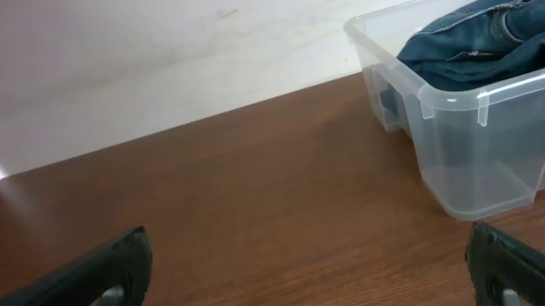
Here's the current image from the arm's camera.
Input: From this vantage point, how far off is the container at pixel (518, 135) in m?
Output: 0.238
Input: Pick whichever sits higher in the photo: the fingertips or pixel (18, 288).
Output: the fingertips
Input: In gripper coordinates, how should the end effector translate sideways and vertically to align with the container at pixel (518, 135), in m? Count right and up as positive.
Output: [+0.153, -0.039]
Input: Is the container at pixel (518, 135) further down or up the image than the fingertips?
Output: up
